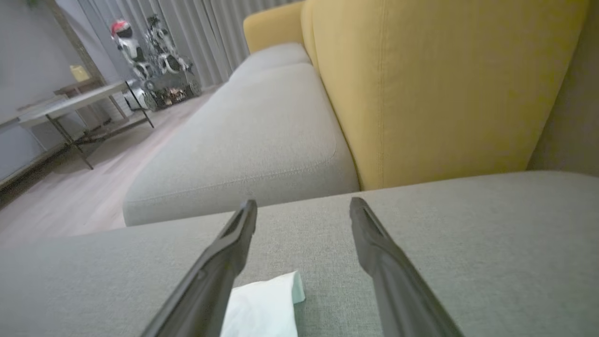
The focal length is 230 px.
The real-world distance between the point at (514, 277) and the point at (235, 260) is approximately 23cm.
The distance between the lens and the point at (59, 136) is 201cm.
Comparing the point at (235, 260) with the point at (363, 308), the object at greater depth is the point at (363, 308).
